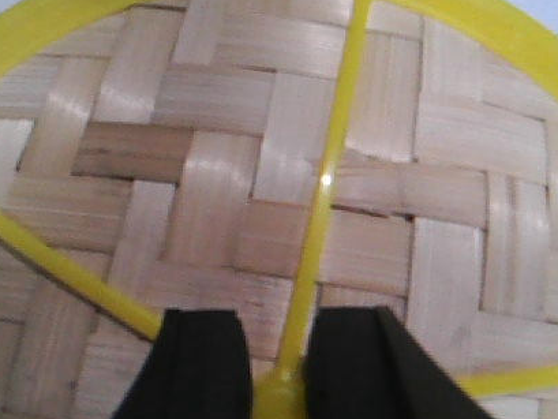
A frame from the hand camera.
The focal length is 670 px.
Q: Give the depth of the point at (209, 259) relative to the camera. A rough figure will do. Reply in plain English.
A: Looks like 0.14 meters.
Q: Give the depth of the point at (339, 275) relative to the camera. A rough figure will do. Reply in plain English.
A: Looks like 0.14 meters.
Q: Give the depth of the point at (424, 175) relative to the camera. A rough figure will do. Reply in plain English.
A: Looks like 0.15 meters.
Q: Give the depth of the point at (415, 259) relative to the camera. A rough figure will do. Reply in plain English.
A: Looks like 0.15 meters.
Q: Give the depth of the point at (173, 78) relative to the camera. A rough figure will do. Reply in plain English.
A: Looks like 0.16 meters.
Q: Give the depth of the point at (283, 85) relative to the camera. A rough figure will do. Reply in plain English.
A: Looks like 0.16 meters.
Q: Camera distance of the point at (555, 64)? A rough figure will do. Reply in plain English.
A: Looks like 0.17 meters.
